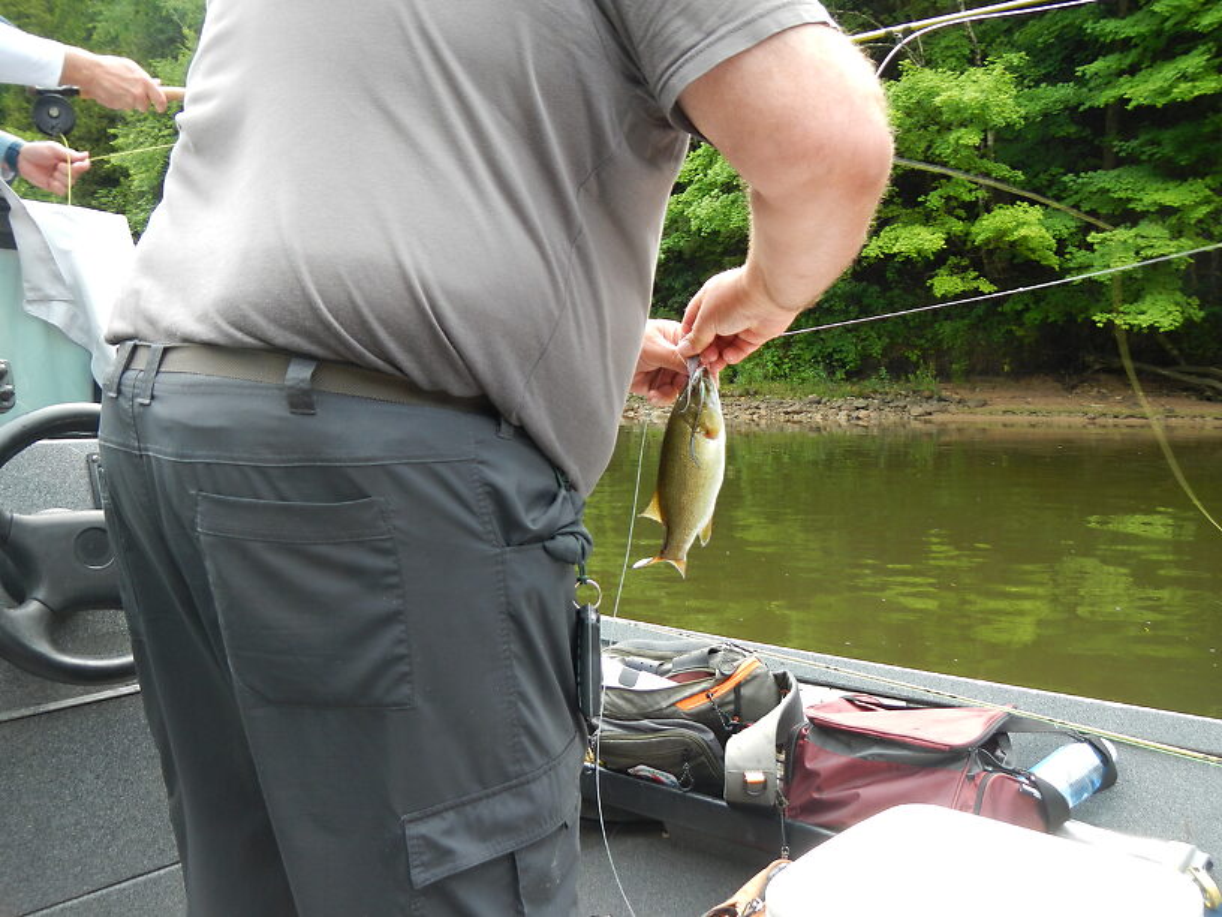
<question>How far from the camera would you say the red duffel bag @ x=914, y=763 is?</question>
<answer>222.8 cm.</answer>
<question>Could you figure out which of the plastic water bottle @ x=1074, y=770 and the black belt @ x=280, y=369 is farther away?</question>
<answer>The plastic water bottle, I'd say.</answer>
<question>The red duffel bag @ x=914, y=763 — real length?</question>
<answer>Looks like 48.4 cm.</answer>
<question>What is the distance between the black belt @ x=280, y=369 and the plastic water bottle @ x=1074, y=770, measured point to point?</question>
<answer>Around 148.1 cm.</answer>
